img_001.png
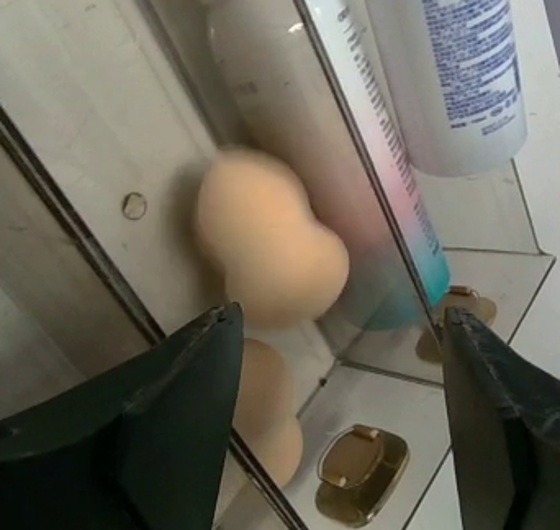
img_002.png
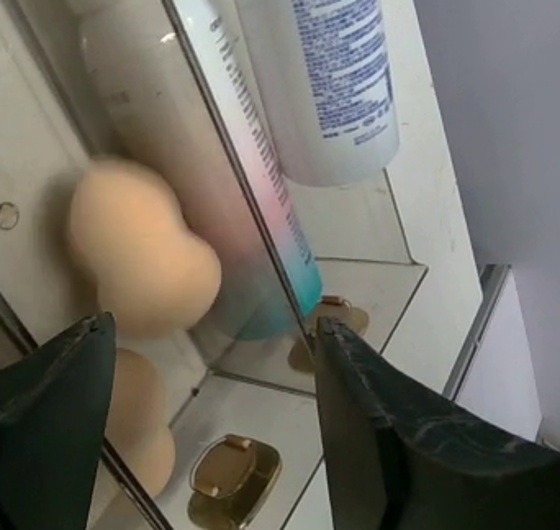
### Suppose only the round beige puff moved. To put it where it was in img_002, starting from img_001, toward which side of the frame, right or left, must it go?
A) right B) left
B)

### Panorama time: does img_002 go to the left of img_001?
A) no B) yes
A)

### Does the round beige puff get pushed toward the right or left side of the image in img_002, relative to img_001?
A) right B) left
B)

